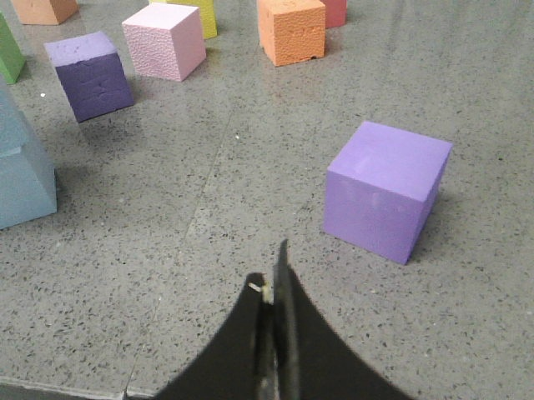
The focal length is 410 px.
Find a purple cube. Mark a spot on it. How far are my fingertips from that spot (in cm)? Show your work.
Where the fingertips would meet: at (274, 303), depth ≈ 11.7 cm
Purple cube: at (385, 175), depth ≈ 24.4 cm
Forward = object depth - fingertip depth = 24.4 - 11.7 = 12.7 cm
Right of the fingertips ≈ 6.8 cm
Down from the fingertips ≈ -4.1 cm
Total distance = sqrt(forward^2 + right^2 + down^2) = sqrt(12.7^2 + 6.8^2 + (-4.1)^2) = 15.0 cm
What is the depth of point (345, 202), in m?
0.260
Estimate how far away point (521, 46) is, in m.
0.478
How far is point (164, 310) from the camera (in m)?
0.254
